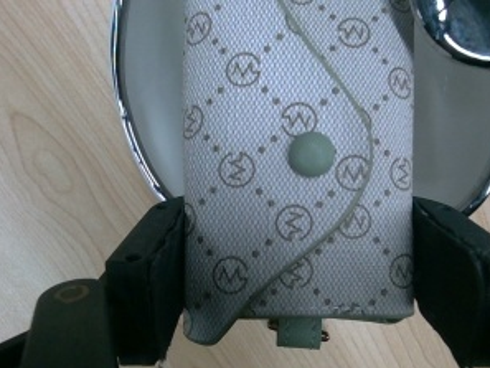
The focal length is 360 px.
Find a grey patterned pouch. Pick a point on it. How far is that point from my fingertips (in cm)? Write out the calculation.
Where the fingertips would meet: at (295, 218), depth ~ 11.2 cm
Grey patterned pouch: at (297, 165), depth ~ 8.3 cm
Ahead = object depth - fingertip depth = 8.3 - 11.2 = -2.9 cm
Right of the fingertips ~ -0.2 cm
Down from the fingertips ~ -1.4 cm
Straight-line distance = sqrt(ahead**2 + right**2 + down**2) = sqrt((-2.9)**2 + (-0.2)**2 + (-1.4)**2) = 3.2 cm
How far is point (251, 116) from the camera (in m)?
0.084
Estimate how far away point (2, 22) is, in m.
0.167
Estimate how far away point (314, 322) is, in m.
0.086
